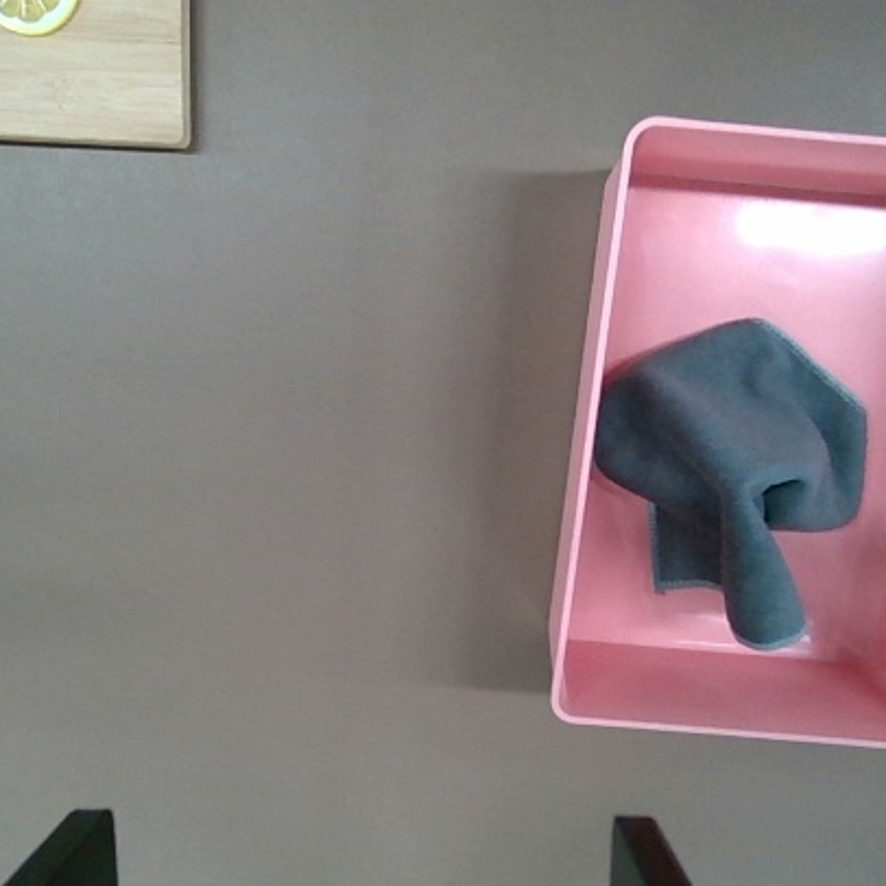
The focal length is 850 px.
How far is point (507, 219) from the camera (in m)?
0.506
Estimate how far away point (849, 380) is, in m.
0.529
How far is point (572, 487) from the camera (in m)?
0.496
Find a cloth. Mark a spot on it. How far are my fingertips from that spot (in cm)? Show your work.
Where the fingertips would meet: pixel (371, 834), depth ≈ 16.4 cm
Cloth: pixel (723, 426), depth ≈ 47.9 cm
Ahead = object depth - fingertip depth = 47.9 - 16.4 = 31.5 cm
Right of the fingertips ≈ 17.9 cm
Down from the fingertips ≈ -11.7 cm
Distance = sqrt(ahead^2 + right^2 + down^2) = sqrt(31.5^2 + 17.9^2 + (-11.7)^2) = 38.1 cm
